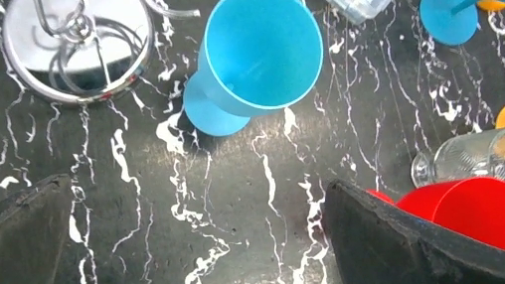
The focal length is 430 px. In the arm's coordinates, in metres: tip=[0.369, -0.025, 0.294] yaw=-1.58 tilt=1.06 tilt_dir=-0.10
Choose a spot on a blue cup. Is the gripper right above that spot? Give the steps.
Blue cup: pixel (258, 67)
Spot straight below the gripper: (155, 203)
Error right in the image ≈ 0.076 m
Error up in the image ≈ 0.107 m
Image right, in the arm's axes = (cos(yaw), sin(yaw)) = (cos(-1.58), sin(-1.58)) = (-0.009, -1.000)
Image up, in the arm's axes = (-sin(yaw), cos(yaw)) = (1.000, -0.009)
Move = error right × image right + error up × image up = 0.076 × (-0.009, -1.000) + 0.107 × (1.000, -0.009) = (0.106, -0.077) m
New position = tip + move = (0.369, -0.025) + (0.106, -0.077) = (0.475, -0.102) m
Distance to move = √(0.106² + (-0.077)²) = 0.131 m
Lined up (within 0.02 m)? 0.131 ≥ 0.02, so no
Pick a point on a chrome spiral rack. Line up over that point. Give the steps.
Chrome spiral rack: pixel (78, 21)
Spot straight below the gripper: (155, 203)
Error right in the image ≈ -0.081 m
Error up in the image ≈ 0.178 m
Image right, in the arm's axes = (cos(yaw), sin(yaw)) = (cos(-1.58), sin(-1.58)) = (-0.009, -1.000)
Image up, in the arm's axes = (-sin(yaw), cos(yaw)) = (1.000, -0.009)
Move = error right × image right + error up × image up = -0.081 × (-0.009, -1.000) + 0.178 × (1.000, -0.009) = (0.179, 0.079) m
New position = tip + move = (0.369, -0.025) + (0.179, 0.079) = (0.548, 0.054) m
Distance to move = √(0.179² + 0.079²) = 0.196 m
Lined up to begin with (within 0.02 m)? 0.196 ≥ 0.02, so no
